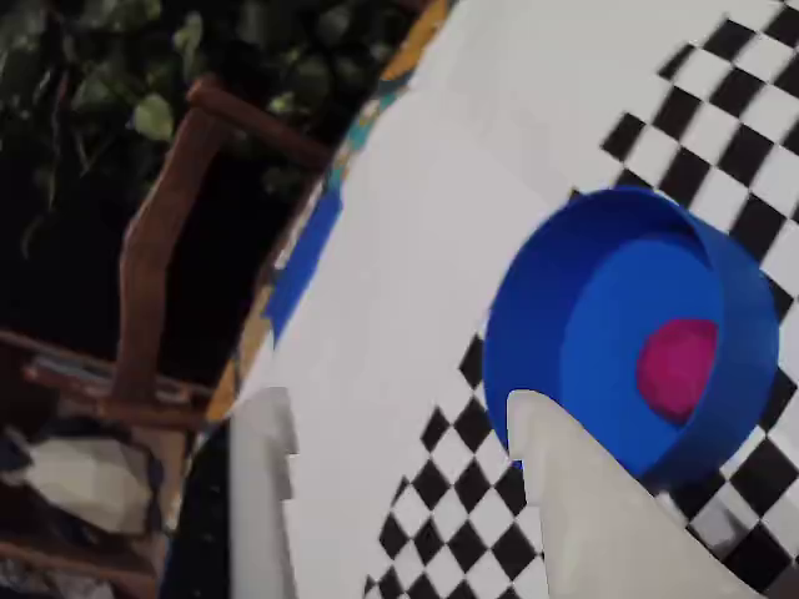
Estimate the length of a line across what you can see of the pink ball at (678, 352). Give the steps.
Physical span ~ 3.3 cm
Edge pixels: (657, 412), (691, 319)
Apparent span = sqrt((691 - 657)**2 + (412 - 319)**2) = 99 px
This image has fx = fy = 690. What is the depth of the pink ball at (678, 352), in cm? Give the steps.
Depth = focal length * physical span / apparent span = 690 * 3.3 / 99 = 23.0 cm
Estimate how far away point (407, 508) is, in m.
0.327
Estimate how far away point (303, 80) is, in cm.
80.6
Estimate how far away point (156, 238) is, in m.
0.684
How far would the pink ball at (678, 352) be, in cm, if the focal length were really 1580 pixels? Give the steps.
Depth = focal length * physical span / apparent span = 1580 * 3.3 / 99 = 52.7 cm
